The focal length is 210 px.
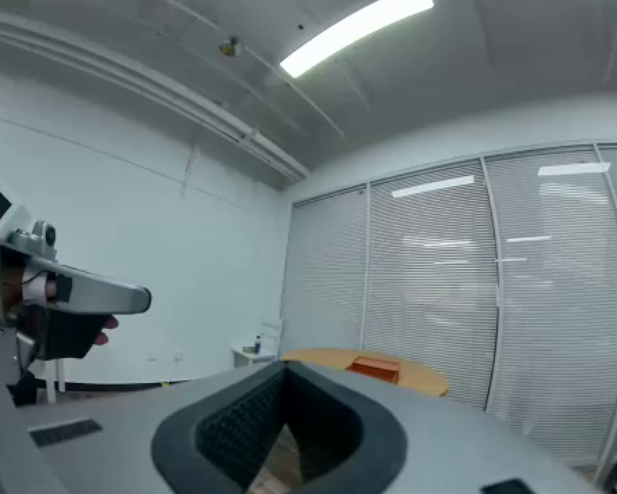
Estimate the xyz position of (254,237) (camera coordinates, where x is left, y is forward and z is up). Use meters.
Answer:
(0.698, 2.652, 0.121)

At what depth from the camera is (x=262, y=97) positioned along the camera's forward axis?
2.284 m

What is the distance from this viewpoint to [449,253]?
1545 mm

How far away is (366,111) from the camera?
95.09 inches

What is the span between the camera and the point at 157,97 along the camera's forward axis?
153.2 cm

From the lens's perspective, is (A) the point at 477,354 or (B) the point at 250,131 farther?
(B) the point at 250,131

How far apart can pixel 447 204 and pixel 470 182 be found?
11.38 inches

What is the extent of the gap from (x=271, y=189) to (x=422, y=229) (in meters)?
2.069

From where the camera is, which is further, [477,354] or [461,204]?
[461,204]

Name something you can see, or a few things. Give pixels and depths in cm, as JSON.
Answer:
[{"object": "orange-brown box", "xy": [375, 368], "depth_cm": 97.7}]

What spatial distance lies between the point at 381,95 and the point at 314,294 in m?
2.626

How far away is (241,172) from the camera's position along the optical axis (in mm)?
2599

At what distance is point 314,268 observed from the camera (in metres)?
2.389

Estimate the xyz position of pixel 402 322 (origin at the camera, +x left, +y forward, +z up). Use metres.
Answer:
(-0.807, 1.641, -0.630)

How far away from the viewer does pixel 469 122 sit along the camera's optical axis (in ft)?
5.270

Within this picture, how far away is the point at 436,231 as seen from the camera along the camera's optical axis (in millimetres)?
1658

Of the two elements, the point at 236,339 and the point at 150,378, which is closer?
the point at 150,378

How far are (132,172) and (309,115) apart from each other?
2.378m
